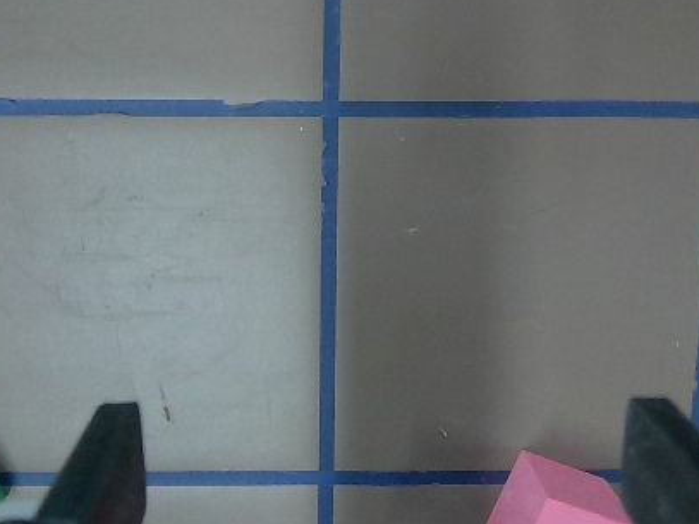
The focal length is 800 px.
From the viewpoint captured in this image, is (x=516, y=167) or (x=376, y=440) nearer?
(x=516, y=167)

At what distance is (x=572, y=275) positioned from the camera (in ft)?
1.654

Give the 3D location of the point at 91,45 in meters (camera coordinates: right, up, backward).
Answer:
(-0.151, 0.126, -0.460)

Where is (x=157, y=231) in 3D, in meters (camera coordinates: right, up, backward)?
(-0.117, 0.019, -0.486)

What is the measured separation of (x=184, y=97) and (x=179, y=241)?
8.7 cm

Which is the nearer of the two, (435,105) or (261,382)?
(435,105)

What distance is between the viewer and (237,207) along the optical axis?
1.592ft

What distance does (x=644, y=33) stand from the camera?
18.60 inches

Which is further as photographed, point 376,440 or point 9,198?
point 376,440

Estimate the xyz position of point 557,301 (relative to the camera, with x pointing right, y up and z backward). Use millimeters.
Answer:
(129, -24, -508)

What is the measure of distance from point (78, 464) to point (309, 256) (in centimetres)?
37.5

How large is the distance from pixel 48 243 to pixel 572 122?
325 millimetres

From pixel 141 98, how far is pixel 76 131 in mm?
44

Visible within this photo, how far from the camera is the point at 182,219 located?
19.11 inches

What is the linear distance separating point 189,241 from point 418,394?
0.569ft

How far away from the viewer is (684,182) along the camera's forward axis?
1.621ft

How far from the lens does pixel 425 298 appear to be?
0.503m

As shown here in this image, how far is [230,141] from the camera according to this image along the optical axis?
0.476 metres

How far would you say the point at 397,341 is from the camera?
0.509m

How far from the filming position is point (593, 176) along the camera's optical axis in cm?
49.0

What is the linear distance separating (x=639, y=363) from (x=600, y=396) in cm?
3.2
